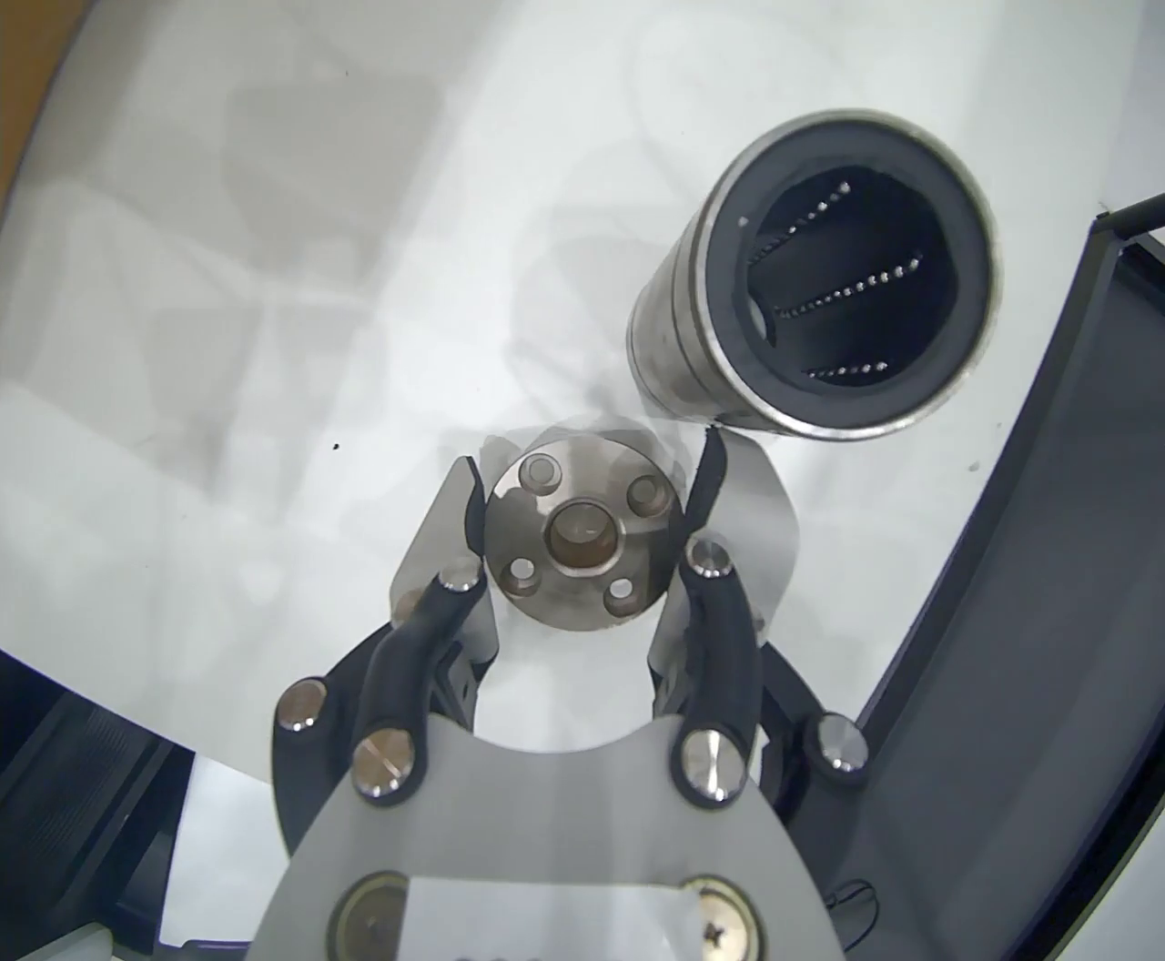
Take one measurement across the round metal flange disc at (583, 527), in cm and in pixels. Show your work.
Actual size ~ 5.1 cm
Edges: (583, 435), (583, 630)
Apparent size = 630 - 435 = 195 px
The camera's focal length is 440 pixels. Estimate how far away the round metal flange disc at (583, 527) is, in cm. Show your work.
Depth = focal length * actual size / apparent size = 440 * 5.1 / 195 = 11.5 cm
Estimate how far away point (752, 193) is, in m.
0.063
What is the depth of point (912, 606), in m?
0.143
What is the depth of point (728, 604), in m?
0.079
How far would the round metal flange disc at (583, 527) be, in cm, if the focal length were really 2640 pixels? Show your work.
Depth = focal length * actual size / apparent size = 2640 * 5.1 / 195 = 69.0 cm
